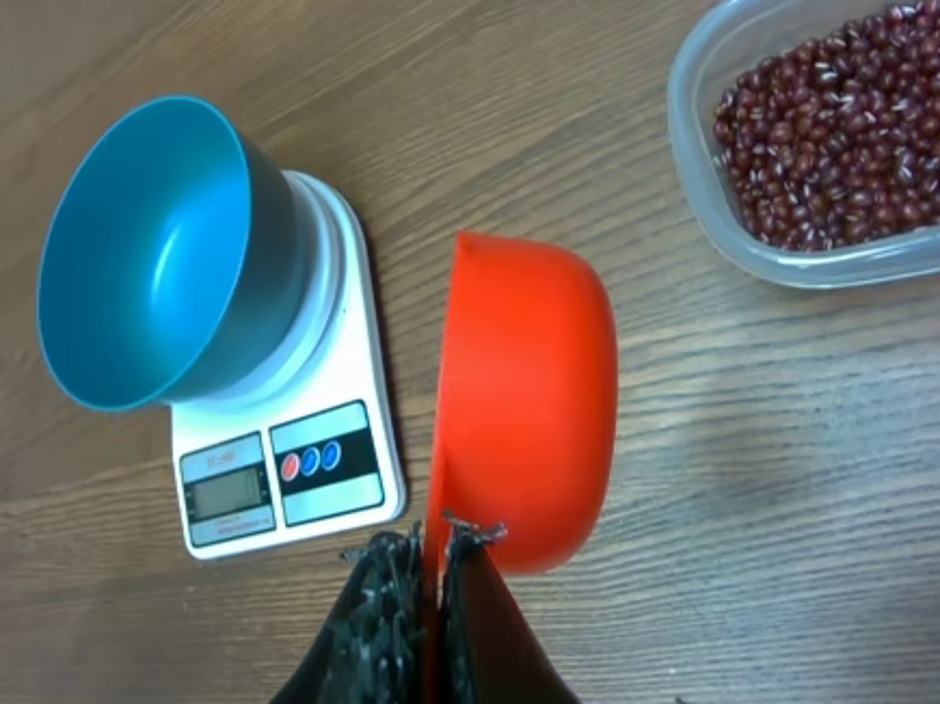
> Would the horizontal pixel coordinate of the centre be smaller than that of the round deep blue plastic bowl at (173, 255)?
no
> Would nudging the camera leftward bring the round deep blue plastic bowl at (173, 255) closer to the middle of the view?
yes
